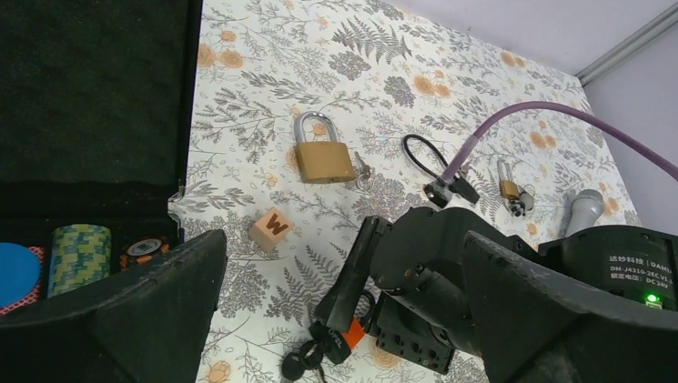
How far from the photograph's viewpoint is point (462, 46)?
76.3 centimetres

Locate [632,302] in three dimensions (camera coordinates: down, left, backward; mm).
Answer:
(24, -62, -81)

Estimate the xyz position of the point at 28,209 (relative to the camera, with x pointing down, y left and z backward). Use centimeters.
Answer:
(1.4, 24.0, -30.4)

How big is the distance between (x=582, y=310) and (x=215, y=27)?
540mm

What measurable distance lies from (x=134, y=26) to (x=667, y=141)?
0.958 meters

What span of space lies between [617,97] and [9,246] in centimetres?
109.4

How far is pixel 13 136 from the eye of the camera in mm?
289

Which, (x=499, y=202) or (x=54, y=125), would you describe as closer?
(x=54, y=125)

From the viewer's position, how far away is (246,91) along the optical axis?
48.9 centimetres

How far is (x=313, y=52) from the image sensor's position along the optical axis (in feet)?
1.876

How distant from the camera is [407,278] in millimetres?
219

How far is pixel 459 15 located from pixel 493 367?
78.0cm

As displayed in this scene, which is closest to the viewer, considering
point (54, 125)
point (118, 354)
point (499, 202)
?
point (118, 354)

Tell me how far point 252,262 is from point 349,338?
0.404 feet

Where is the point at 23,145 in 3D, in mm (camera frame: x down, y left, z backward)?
(-35, 237, -295)

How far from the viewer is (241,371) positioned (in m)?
0.354

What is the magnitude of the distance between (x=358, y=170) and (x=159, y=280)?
424 millimetres

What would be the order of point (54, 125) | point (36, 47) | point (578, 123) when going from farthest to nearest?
point (578, 123) → point (54, 125) → point (36, 47)

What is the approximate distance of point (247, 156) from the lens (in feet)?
1.477

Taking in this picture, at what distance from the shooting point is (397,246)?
241mm

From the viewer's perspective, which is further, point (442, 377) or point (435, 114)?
point (435, 114)

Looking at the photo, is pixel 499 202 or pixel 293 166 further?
pixel 499 202

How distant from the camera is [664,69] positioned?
0.796 meters
